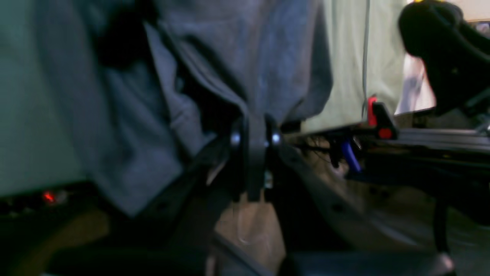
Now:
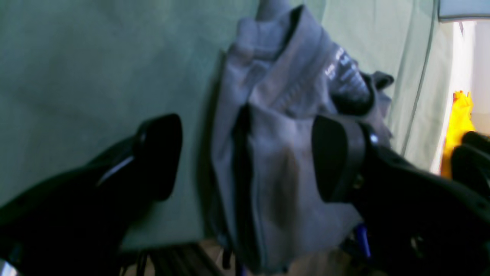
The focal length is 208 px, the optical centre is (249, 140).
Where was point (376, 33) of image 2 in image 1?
out of view
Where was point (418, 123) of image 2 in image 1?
[374, 16]
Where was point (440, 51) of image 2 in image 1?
out of view
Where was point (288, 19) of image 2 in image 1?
out of view
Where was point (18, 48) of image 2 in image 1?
out of view
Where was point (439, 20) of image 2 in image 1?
out of view
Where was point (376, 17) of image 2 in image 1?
out of view
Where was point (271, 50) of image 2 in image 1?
out of view
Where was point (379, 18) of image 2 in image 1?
out of view
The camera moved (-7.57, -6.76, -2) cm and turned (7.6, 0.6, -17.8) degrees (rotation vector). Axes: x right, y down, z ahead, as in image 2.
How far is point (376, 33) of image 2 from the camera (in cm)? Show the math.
Match in image 1: out of view, so can't triangulate
Depth by eye ≈ 29.0 cm
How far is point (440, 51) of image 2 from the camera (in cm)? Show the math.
Match in image 1: out of view, so can't triangulate
Depth by eye ≈ 50.7 cm
